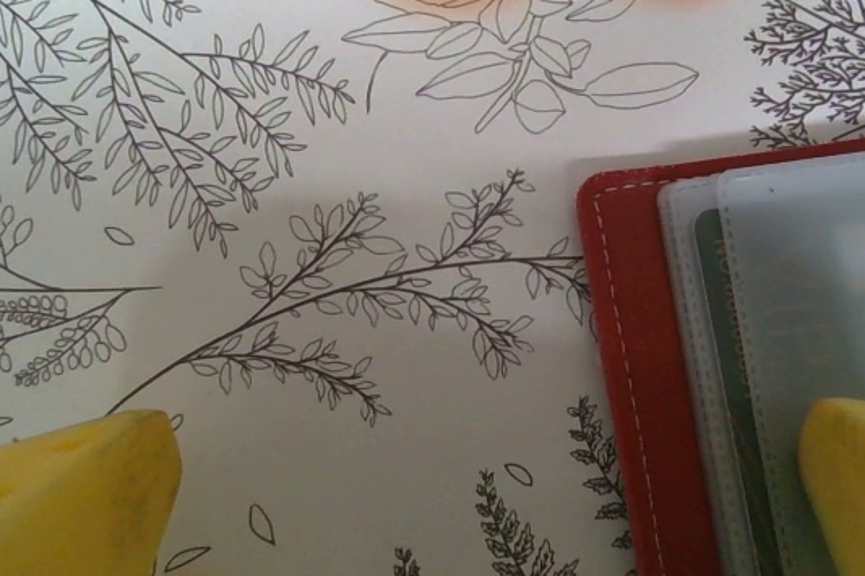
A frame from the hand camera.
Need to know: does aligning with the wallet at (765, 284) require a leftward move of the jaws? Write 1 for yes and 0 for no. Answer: 0
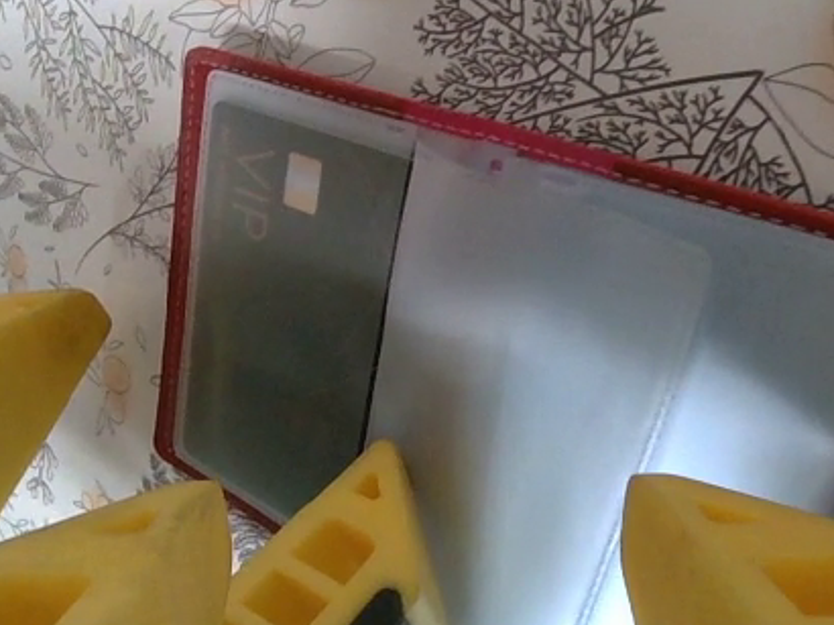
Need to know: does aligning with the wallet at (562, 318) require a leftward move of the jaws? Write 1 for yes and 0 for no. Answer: 0
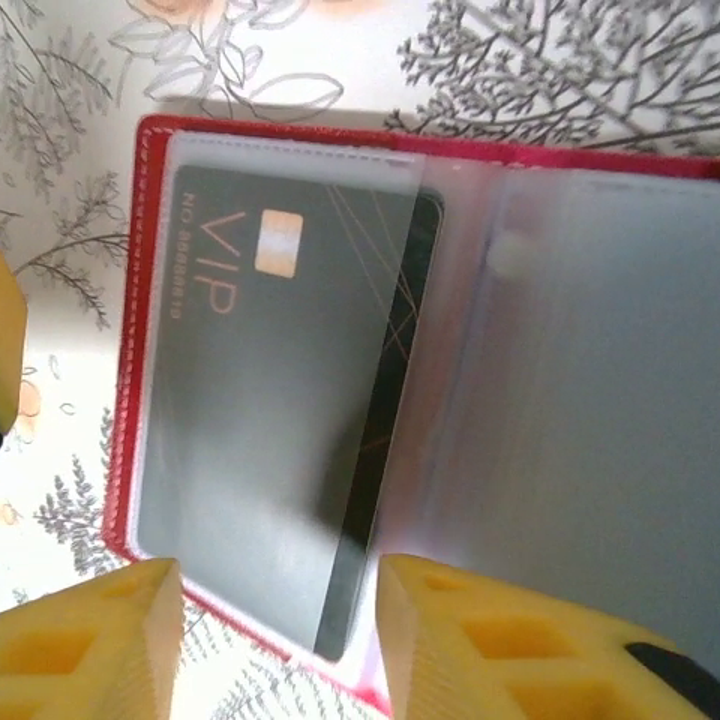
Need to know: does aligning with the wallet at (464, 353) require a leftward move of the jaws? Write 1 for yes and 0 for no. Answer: 0
